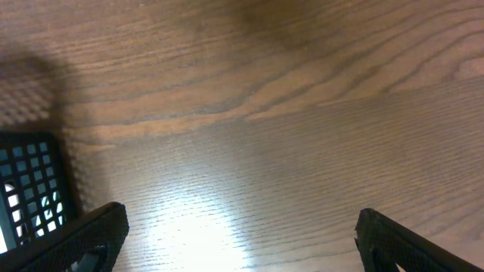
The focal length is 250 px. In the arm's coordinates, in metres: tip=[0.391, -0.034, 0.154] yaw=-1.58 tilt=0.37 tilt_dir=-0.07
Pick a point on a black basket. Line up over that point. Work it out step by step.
Black basket: pixel (38, 210)
Where the gripper would land: (236, 159)
Offset right in the picture ≈ -0.177 m
Offset up in the picture ≈ -0.040 m
Picture right, in the arm's axes = (cos(yaw), sin(yaw)) = (cos(-1.58), sin(-1.58)) = (-0.009, -1.000)
Picture up, in the arm's axes = (-sin(yaw), cos(yaw)) = (1.000, -0.009)
Move = offset right × picture right + offset up × picture up = -0.177 × (-0.009, -1.000) + (-0.040) × (1.000, -0.009) = (-0.038, 0.177) m
Target = tip + move = (0.391, -0.034) + (-0.038, 0.177) = (0.353, 0.143) m
Distance to move = √((-0.038)² + 0.177²) = 0.181 m
Lined up before the move (within 0.02 m)? 0.181 ≥ 0.02, so no
